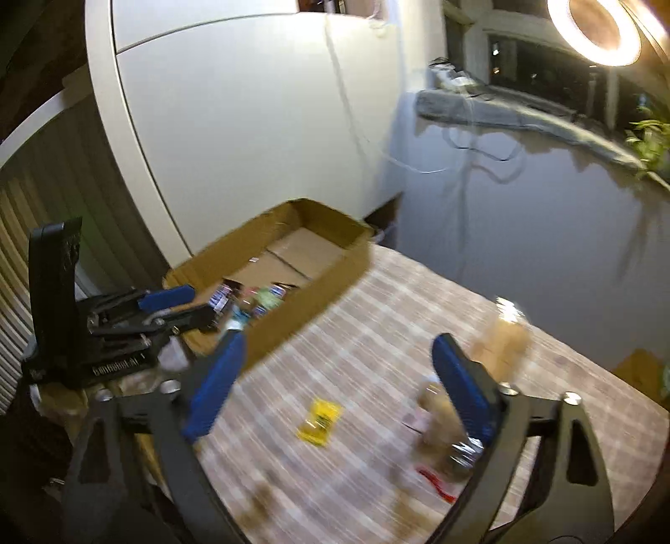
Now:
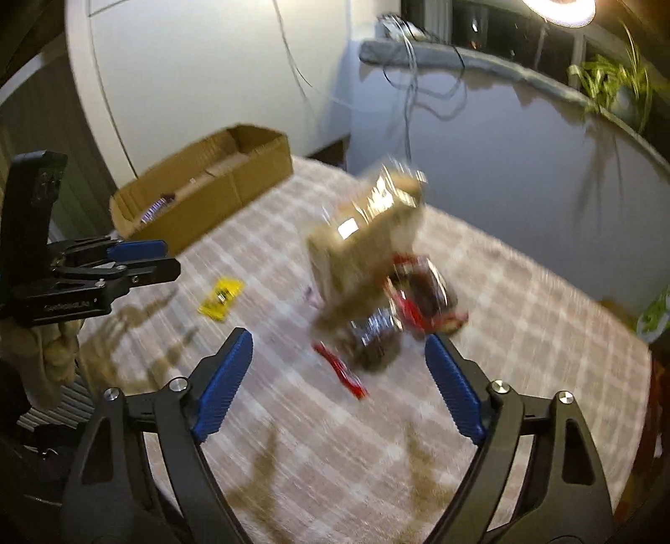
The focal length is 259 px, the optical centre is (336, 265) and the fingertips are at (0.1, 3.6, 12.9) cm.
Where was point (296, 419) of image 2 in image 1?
[400, 525]
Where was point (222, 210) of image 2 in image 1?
[300, 313]
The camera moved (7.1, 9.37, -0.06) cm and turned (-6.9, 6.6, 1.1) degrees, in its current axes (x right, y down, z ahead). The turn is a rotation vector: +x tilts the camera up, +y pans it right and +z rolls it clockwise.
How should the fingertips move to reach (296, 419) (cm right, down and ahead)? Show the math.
Same point in image 1: (400, 525)
Lens distortion: too large to triangulate
Depth ≈ 16.2 cm
Right of the camera ≈ -2.9 cm
Down from the camera ≈ 11.2 cm
Offset = (right, down, depth) - fingertips = (-2.9, 11.2, 16.2) - (0.1, 3.6, 12.9) = (-3.0, 7.6, 3.3) cm
Would the fingertips close on that exact spot? no
